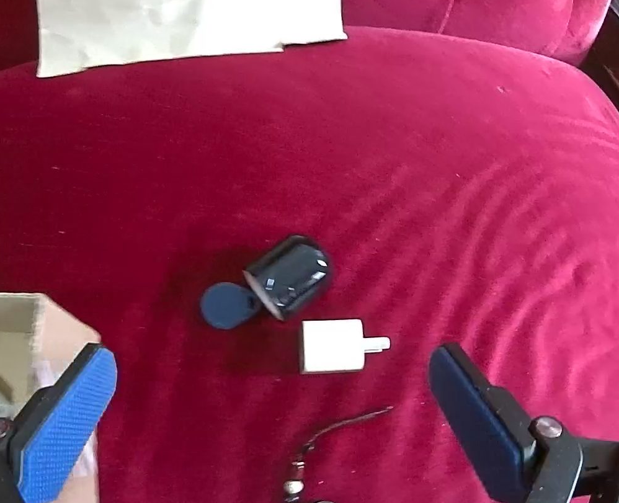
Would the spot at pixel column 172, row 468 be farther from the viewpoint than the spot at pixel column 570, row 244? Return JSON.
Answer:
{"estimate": false}
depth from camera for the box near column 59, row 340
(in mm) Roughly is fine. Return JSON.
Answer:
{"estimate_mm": 151}
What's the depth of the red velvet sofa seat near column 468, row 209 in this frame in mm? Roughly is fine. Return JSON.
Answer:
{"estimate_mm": 258}
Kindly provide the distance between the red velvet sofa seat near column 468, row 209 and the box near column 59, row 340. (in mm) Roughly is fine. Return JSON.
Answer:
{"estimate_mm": 267}
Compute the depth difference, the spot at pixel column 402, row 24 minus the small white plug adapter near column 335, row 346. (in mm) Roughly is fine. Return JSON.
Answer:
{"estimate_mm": 178}
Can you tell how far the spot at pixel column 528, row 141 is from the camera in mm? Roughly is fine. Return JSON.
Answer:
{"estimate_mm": 297}
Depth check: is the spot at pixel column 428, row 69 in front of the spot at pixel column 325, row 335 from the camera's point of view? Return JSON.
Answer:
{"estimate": false}
